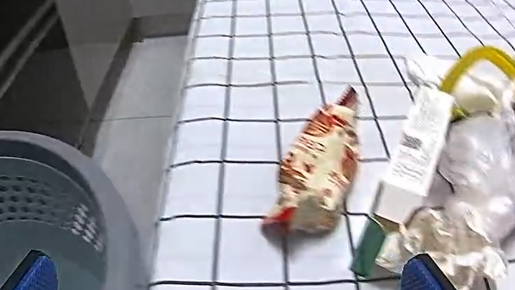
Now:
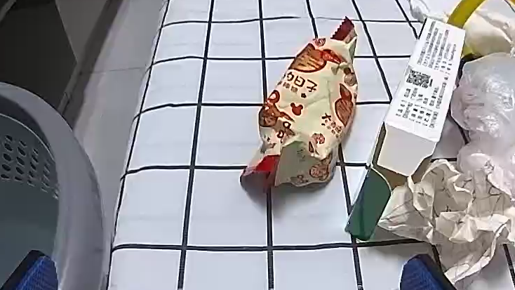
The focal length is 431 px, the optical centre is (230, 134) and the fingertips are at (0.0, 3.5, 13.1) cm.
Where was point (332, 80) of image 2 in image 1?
[338, 142]
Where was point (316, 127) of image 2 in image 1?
[324, 183]
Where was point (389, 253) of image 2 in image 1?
[385, 287]
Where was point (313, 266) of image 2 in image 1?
out of view
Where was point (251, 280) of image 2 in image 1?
out of view
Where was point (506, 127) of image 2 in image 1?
[485, 180]
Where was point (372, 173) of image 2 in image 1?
[371, 221]
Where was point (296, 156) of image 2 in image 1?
[309, 208]
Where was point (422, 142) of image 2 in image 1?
[412, 196]
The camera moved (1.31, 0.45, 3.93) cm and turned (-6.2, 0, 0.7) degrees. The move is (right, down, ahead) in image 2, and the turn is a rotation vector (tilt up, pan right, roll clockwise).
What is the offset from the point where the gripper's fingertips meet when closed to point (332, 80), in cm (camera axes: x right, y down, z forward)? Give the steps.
Match in image 1: (338, 142)
Lens distortion: too large to triangulate
Depth by eye ≈ 22.5 cm
Right of the camera ≈ 5.5 cm
Down from the camera ≈ -2.9 cm
From the fingertips = (right, down, depth) - fingertips = (5.5, -2.9, 22.5) - (0.0, 3.5, 13.1) = (5.5, -6.4, 9.4) cm
Between the fingers? no
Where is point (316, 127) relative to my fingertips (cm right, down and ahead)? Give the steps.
Match in image 1: (324, 183)
Lens distortion: small
Corrected for the turn = (324, 183) rotated by (6.2, 0, -0.7) degrees = (324, 135)
Parallax in x = 324 - 316 = 8 px, too small to triangulate
Depth by eye ≈ 20.8 cm
Right of the camera = (x - centre x) * depth / focal length = (316 - 230) * 20.8 / 431 = 4.2 cm
Down from the camera = (y - centre y) * depth / focal length = (127 - 134) * 20.8 / 431 = -0.3 cm
From the fingertips = (right, down, depth) - fingertips = (4.2, -0.3, 20.8) - (0.0, 3.5, 13.1) = (4.2, -3.8, 7.7) cm
Between the fingers? no
